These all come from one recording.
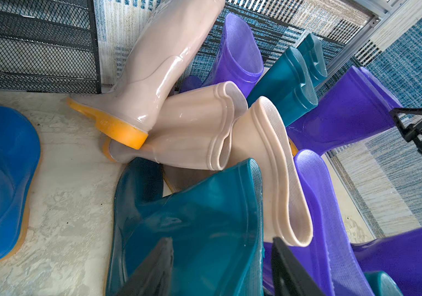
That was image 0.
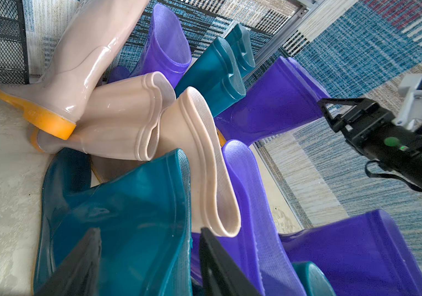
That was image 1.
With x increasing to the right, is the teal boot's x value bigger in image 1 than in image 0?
no

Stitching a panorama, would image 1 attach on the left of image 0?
no

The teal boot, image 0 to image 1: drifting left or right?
left

